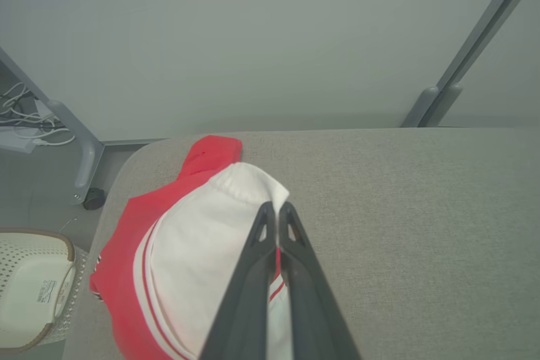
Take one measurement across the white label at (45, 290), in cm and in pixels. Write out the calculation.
True size: about 5.0 cm
Edges: (41, 302), (50, 280)
Size in pixels = sqrt((50 - 41)^2 + (302 - 280)^2) = 24 px
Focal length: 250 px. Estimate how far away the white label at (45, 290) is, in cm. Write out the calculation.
Depth = focal length * true size / size in pixels = 250 * 5.0 / 24 = 52.1 cm
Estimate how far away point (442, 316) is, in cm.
24.7
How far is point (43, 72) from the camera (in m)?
0.511
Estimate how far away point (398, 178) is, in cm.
33.2
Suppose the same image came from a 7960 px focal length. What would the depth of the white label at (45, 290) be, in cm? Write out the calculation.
Depth = focal length * true size / size in pixels = 7960 * 5.0 / 24 = 1658.3 cm
